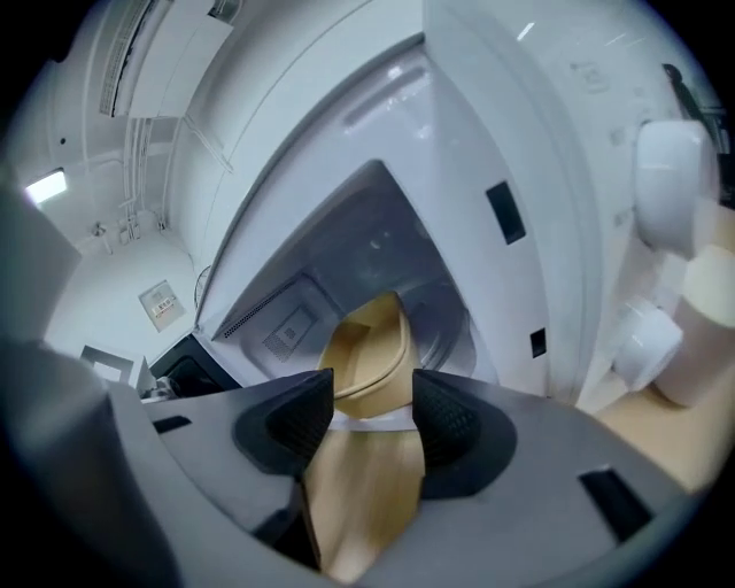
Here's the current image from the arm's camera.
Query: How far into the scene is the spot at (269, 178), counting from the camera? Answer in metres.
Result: ~0.068 meters
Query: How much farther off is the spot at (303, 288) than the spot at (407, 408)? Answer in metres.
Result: ~0.242 meters
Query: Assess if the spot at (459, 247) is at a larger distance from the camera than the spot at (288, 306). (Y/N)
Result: N
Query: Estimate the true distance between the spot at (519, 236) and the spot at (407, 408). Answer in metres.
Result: ~0.174 meters
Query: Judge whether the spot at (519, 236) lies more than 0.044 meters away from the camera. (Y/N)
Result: Y
